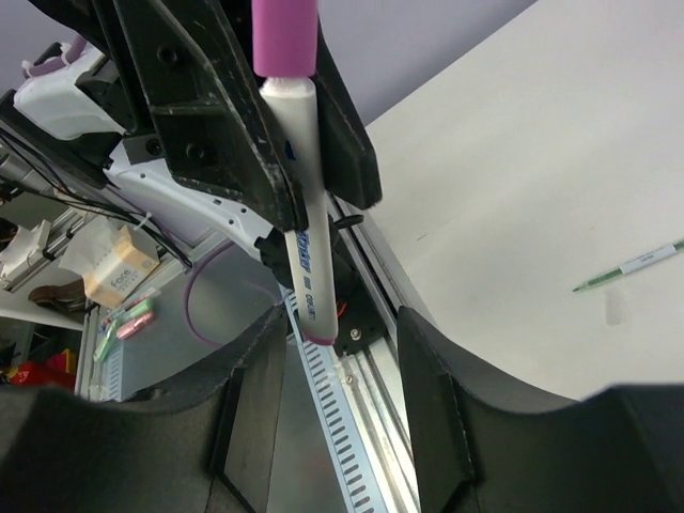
Distance of the thin green pen from the gripper fingertips? Report lengths in cm.
Close to 38.8 cm.

Tell me whether the purple cap at pixel column 283, row 24 sits left of the fingers. Answer yes or no.
Yes.

